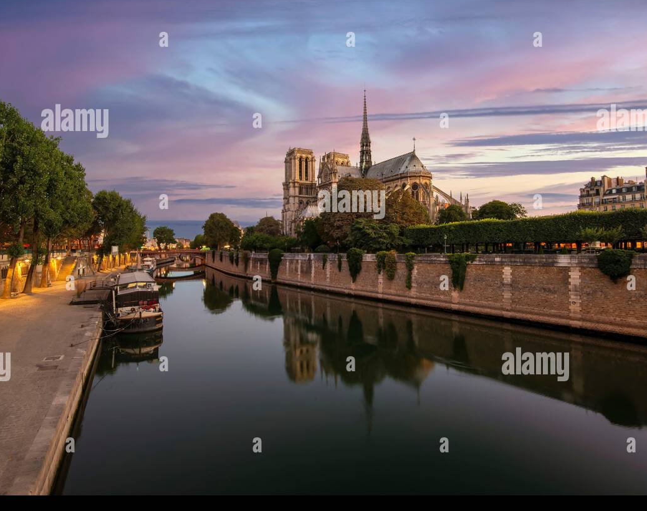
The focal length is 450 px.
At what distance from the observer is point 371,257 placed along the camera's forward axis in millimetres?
41429

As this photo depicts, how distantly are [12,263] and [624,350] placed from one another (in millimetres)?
37001

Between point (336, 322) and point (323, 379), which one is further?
point (336, 322)

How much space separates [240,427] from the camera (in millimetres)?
13955

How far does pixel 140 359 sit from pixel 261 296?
28330mm

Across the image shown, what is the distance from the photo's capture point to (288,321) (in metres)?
33.8

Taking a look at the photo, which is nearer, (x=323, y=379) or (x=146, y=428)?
(x=146, y=428)

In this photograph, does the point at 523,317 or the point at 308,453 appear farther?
the point at 523,317

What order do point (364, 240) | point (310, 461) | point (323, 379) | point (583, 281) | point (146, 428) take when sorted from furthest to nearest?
point (364, 240)
point (583, 281)
point (323, 379)
point (146, 428)
point (310, 461)

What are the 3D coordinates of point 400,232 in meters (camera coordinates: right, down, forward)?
(7.57, -2.27, 43.77)

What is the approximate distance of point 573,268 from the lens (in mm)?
23651

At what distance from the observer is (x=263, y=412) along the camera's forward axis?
50.1 feet

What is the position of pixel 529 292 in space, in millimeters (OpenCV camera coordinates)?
(12210, 2169, 26270)

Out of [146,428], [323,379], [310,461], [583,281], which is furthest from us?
[583,281]

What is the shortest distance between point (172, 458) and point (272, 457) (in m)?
2.47

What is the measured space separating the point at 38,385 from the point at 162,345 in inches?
520

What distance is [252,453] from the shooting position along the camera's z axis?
12192 millimetres

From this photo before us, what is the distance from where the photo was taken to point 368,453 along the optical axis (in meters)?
12.1

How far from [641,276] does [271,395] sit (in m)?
17.7

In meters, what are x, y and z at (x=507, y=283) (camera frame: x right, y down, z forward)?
(11.45, 1.74, 27.69)

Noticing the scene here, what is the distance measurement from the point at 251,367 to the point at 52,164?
2186cm

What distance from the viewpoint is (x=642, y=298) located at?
20.7 metres

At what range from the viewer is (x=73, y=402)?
12491 mm
